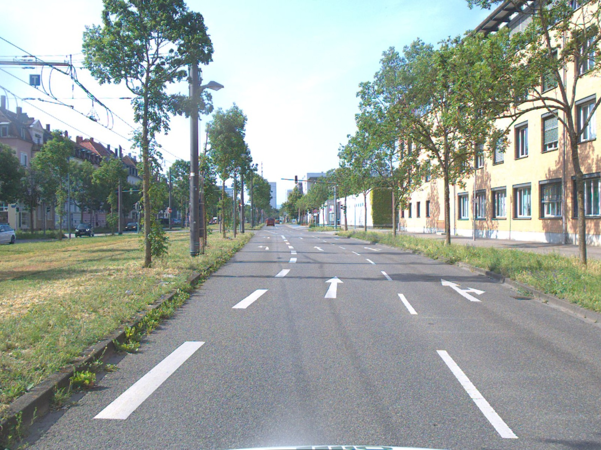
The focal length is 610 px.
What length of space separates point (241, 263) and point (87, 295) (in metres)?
11.4

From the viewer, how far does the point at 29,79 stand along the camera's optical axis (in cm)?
1838

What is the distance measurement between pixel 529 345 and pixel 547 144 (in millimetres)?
28493

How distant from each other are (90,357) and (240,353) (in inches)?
69.0

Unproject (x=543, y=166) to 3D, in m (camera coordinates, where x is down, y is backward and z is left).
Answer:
(-3.14, -33.62, -13.57)

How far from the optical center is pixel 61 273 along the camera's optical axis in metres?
16.7

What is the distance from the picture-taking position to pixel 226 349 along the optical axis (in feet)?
24.5

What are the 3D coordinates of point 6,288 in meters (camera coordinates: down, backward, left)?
(1.32, -13.49, 6.47)

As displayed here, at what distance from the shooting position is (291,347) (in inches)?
297

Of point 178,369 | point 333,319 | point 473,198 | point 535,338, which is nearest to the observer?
point 178,369

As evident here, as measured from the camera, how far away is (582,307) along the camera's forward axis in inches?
426

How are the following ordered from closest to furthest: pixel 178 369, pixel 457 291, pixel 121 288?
pixel 178 369 < pixel 121 288 < pixel 457 291

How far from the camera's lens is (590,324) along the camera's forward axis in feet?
31.9

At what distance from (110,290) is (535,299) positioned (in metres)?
8.85

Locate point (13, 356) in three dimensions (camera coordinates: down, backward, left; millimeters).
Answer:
(1292, -6316, 2959)

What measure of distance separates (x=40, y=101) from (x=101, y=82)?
7.03 m

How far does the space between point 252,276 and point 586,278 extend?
854 cm

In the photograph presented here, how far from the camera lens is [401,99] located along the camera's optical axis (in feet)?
96.1

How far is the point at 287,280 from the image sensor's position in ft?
52.3

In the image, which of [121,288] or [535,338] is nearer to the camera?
[535,338]

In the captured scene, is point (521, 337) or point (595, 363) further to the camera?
point (521, 337)

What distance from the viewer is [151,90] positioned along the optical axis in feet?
54.3

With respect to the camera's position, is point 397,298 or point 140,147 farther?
point 140,147
